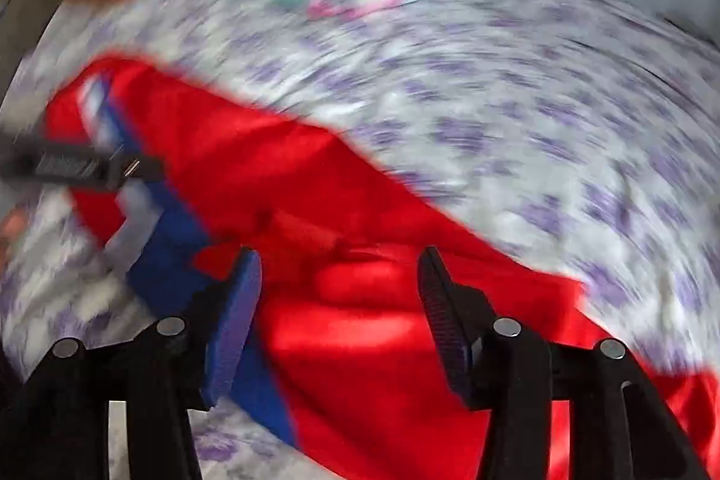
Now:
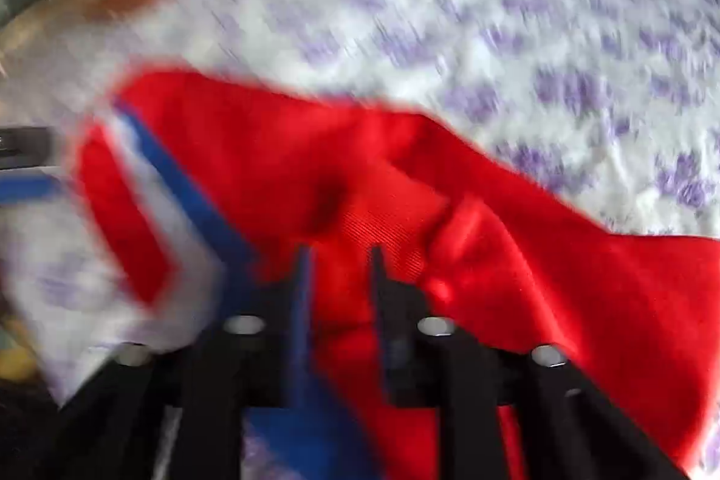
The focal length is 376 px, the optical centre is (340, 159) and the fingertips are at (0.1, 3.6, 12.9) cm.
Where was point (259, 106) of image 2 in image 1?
[210, 108]
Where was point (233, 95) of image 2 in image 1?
[189, 95]
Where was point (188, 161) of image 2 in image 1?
[146, 140]
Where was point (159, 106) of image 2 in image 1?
[125, 90]
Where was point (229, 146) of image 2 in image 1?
[182, 129]
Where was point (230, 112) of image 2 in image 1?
[186, 108]
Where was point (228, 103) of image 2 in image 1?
[185, 100]
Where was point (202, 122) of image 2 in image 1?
[161, 111]
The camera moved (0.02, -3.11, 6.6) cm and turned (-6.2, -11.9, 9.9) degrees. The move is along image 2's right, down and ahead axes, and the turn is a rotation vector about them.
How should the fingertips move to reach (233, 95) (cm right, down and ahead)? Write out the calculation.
Same point in image 1: (189, 95)
Lens distortion: too large to triangulate
Depth by eye ≈ 26.1 cm
Right of the camera ≈ -7.7 cm
Down from the camera ≈ -4.6 cm
Offset = (right, down, depth) - fingertips = (-7.7, -4.6, 26.1) - (0.1, 3.6, 12.9) = (-7.8, -8.2, 13.2) cm
If I closed now, would that point be between the fingertips? no
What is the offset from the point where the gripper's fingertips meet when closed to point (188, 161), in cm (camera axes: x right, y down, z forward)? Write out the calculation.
Same point in image 1: (146, 140)
Lens distortion: too large to triangulate
Depth by eye ≈ 24.5 cm
Right of the camera ≈ -10.5 cm
Down from the camera ≈ 0.1 cm
Offset = (right, down, depth) - fingertips = (-10.5, 0.1, 24.5) - (0.1, 3.6, 12.9) = (-10.6, -3.5, 11.6) cm
If I closed now, would that point be between the fingertips? no
